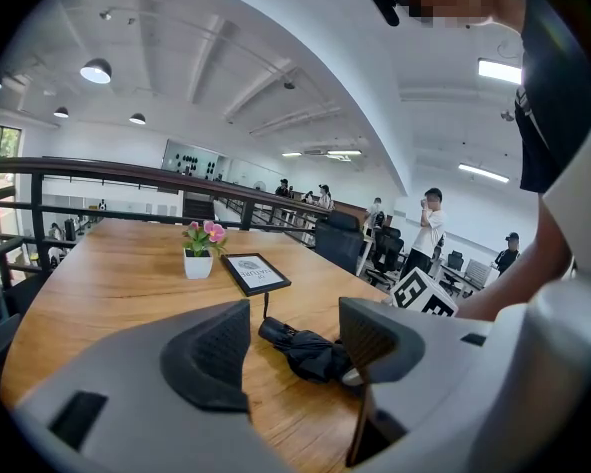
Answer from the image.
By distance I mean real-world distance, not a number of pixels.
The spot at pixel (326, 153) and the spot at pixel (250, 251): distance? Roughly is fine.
Approximately 4.9 m.
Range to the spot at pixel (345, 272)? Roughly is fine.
The camera is 0.7 m from the spot at pixel (345, 272).
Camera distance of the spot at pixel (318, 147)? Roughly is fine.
Close to 4.7 m.
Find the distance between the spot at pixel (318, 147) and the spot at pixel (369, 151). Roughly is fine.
Roughly 1.7 m.
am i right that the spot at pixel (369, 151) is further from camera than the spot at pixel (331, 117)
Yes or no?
Yes.
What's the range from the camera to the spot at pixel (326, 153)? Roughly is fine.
That's 4.5 m.
